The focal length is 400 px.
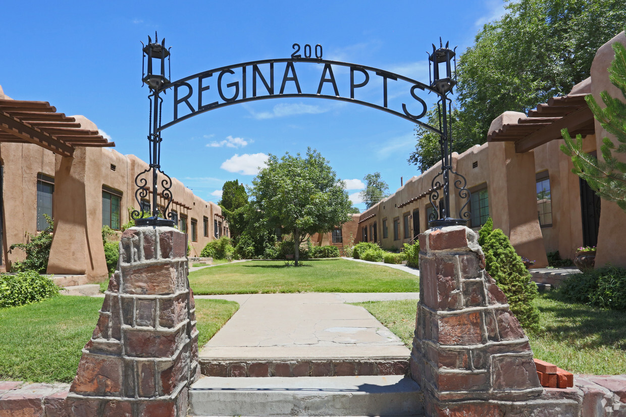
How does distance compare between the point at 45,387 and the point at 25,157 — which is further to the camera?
the point at 25,157

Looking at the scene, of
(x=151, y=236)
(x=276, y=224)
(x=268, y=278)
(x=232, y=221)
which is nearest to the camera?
(x=151, y=236)

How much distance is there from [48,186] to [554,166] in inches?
573

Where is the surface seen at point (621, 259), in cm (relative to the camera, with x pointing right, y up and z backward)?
(544, -91, -713)

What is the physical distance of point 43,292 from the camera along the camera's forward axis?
812cm

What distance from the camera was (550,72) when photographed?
2030cm

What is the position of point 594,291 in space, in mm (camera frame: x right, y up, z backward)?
(4631, -1371, -6652)

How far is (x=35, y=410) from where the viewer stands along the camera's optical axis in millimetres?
3158

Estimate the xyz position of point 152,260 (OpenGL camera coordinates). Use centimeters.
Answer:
(-121, -39, -304)

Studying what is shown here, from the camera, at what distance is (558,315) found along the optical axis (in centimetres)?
588

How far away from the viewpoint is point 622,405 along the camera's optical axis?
318 centimetres

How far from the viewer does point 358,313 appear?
6383 millimetres

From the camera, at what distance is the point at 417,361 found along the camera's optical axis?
11.6 feet

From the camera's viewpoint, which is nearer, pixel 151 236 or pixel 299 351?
pixel 151 236

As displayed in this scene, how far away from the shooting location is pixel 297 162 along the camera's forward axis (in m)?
21.9

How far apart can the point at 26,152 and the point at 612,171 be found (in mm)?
12692

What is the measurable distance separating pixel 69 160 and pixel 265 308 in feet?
22.2

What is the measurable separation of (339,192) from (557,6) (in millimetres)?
15162

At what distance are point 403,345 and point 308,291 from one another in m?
5.31

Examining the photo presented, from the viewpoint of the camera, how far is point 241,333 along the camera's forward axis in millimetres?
5082

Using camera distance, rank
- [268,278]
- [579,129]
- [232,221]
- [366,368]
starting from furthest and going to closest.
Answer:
[232,221]
[268,278]
[579,129]
[366,368]

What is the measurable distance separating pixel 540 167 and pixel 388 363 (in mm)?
10722
